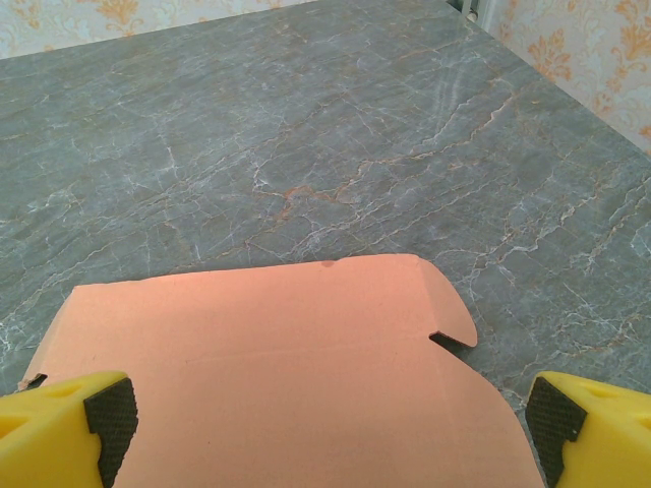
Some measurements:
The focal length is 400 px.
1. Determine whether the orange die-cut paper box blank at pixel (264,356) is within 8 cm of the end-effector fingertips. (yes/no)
Yes
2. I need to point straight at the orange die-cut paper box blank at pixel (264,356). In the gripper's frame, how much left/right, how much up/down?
Left 2.5 cm, then down 3.3 cm
